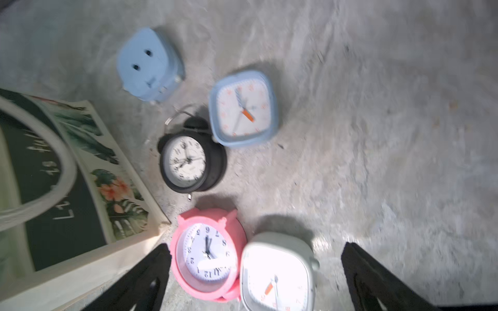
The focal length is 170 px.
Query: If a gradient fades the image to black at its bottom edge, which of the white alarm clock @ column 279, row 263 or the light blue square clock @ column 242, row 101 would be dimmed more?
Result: The white alarm clock.
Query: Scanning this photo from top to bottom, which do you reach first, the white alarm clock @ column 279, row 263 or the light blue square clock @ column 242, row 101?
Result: The light blue square clock.
